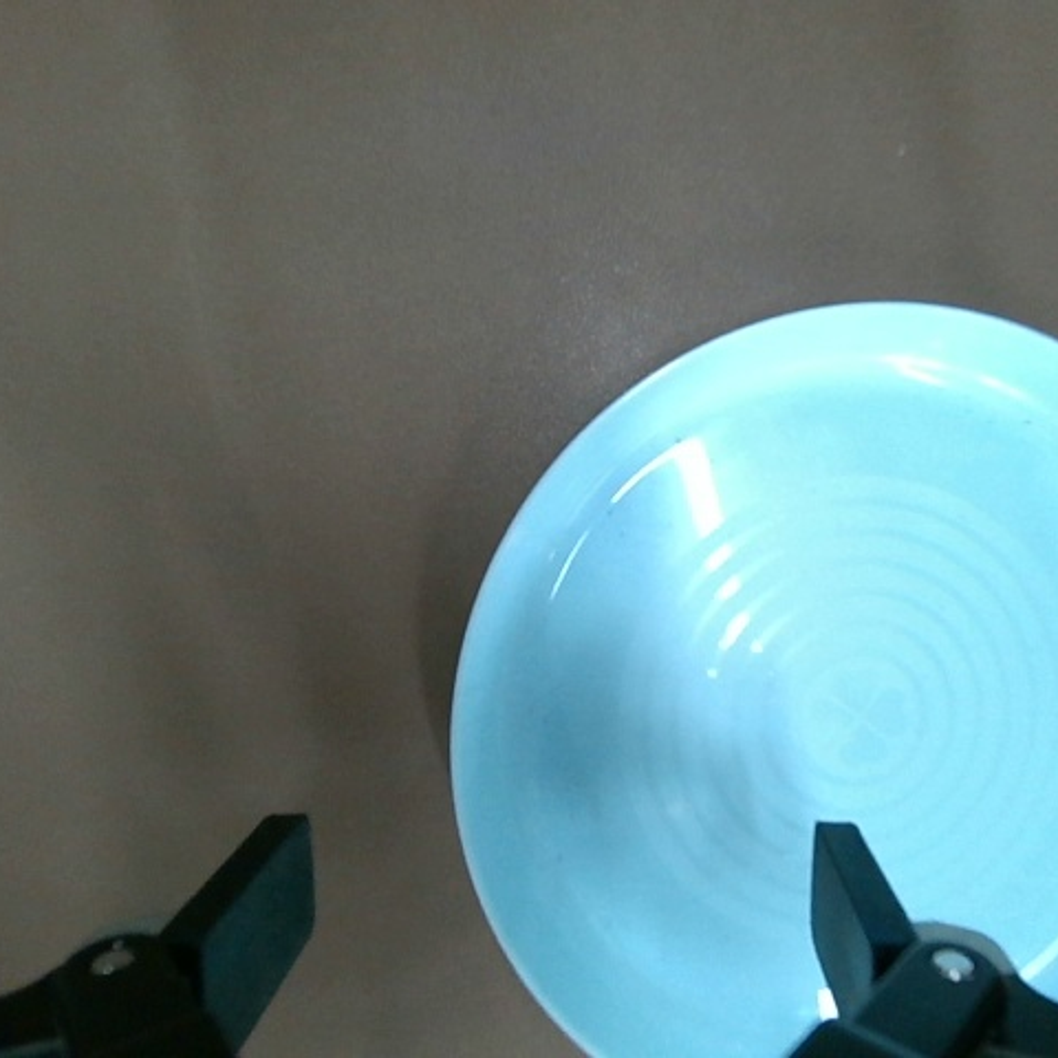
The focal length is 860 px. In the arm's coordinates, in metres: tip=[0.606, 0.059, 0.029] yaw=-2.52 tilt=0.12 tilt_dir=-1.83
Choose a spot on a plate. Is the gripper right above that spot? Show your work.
Plate: at (882, 567)
Going straight down, the gripper lands at: (566, 786)
Error right in the image ≈ 0.075 m
Error up in the image ≈ 0.050 m
Image right, in the arm's axes = (cos(yaw), sin(yaw)) = (cos(-2.52), sin(-2.52)) = (-0.813, -0.582)
Image up, in the arm's axes = (-sin(yaw), cos(yaw)) = (0.582, -0.813)
Move = error right × image right + error up × image up = 0.075 × (-0.813, -0.582) + 0.050 × (0.582, -0.813) = (-0.032, -0.084) m
Target = tip + move = (0.606, 0.059) + (-0.032, -0.084) = (0.574, -0.025) m
Length of the move = √((-0.032)² + (-0.084)²) = 0.090 m
Lined up (within 0.02 m)? 0.090 ≥ 0.02, so no
